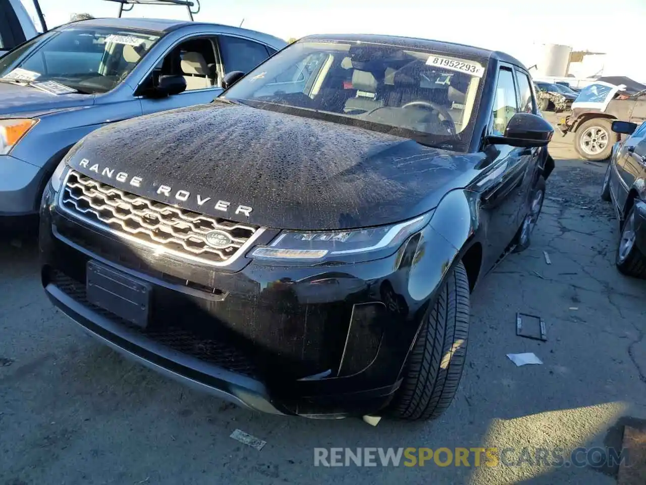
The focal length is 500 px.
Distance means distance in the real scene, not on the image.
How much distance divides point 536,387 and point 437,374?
0.94 meters

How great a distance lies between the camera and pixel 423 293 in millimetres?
1772

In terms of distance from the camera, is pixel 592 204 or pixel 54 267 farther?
pixel 592 204

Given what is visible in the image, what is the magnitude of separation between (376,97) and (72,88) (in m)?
2.28

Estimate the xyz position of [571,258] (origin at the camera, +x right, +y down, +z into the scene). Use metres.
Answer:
(2.31, 0.15, 4.66)

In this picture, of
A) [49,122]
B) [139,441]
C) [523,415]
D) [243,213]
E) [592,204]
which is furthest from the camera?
[592,204]

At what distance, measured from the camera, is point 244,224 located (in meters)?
1.67

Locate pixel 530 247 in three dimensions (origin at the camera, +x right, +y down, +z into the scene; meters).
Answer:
(2.03, 0.05, 4.91)

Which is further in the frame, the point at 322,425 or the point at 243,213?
the point at 322,425

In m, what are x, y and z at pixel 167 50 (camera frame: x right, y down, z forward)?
(-1.24, -1.54, 4.03)

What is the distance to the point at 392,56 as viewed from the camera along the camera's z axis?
9.86 ft

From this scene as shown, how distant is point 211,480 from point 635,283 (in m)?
3.84

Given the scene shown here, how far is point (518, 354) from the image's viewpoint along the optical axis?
297 centimetres

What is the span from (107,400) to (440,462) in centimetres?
149

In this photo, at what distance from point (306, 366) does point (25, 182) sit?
2313 millimetres

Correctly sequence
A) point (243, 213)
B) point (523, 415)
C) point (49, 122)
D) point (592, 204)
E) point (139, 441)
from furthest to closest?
point (592, 204)
point (49, 122)
point (523, 415)
point (139, 441)
point (243, 213)

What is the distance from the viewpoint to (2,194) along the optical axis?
2.98 meters

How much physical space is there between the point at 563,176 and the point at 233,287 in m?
8.32

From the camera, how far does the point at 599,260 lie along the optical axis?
4.64 meters

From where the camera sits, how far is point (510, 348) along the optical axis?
9.94ft

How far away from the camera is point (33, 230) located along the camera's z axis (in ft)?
10.4

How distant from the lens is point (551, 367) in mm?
2871
